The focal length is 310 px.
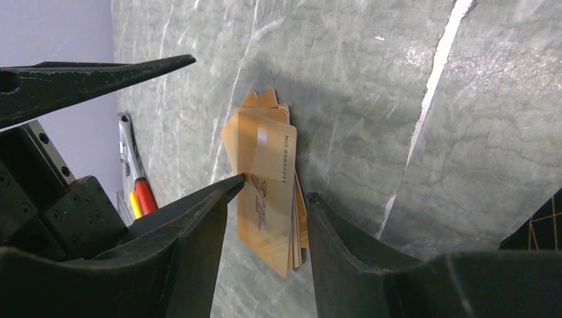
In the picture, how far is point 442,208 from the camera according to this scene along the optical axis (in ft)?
0.34

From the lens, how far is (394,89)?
11.1cm

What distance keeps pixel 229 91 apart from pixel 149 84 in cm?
18.8

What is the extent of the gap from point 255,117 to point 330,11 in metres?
0.07

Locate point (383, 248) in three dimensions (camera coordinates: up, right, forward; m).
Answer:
(-0.023, 0.026, 0.080)

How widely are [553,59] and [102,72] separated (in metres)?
0.15

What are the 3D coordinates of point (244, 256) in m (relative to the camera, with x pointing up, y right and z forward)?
(-0.070, -0.027, 0.223)

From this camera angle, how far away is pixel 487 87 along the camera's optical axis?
0.09 metres

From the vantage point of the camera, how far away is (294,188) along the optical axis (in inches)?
6.29

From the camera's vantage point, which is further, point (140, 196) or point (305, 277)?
point (140, 196)

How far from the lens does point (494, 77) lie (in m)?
0.09

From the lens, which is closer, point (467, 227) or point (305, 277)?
point (467, 227)

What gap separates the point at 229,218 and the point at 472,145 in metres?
0.18

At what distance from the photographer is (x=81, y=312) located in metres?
0.04

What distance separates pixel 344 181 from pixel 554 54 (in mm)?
80

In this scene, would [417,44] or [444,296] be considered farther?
[417,44]

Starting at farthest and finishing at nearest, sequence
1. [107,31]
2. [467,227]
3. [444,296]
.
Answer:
1. [107,31]
2. [467,227]
3. [444,296]

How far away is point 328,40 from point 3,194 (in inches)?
5.65

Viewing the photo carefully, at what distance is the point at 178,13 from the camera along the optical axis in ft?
0.84

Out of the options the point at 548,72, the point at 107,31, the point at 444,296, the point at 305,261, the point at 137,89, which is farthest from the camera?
the point at 107,31

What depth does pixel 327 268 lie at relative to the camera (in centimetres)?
8.3

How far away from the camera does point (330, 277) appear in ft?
0.26

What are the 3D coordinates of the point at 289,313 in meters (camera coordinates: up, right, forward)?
(-0.092, 0.005, 0.186)
